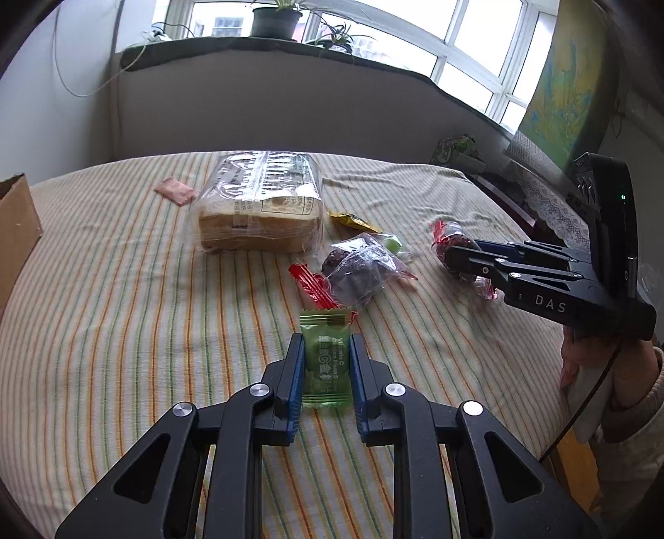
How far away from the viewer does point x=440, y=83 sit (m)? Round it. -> 1.28 metres.
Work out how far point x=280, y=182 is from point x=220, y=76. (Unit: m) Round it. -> 0.58 metres.
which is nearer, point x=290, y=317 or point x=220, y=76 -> Point x=290, y=317.
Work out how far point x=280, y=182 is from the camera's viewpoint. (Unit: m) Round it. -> 0.17 metres.
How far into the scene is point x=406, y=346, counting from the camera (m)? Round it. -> 0.14 metres.
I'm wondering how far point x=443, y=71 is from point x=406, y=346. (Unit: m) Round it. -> 1.96 metres.
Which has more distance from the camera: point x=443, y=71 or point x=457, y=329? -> Point x=443, y=71.
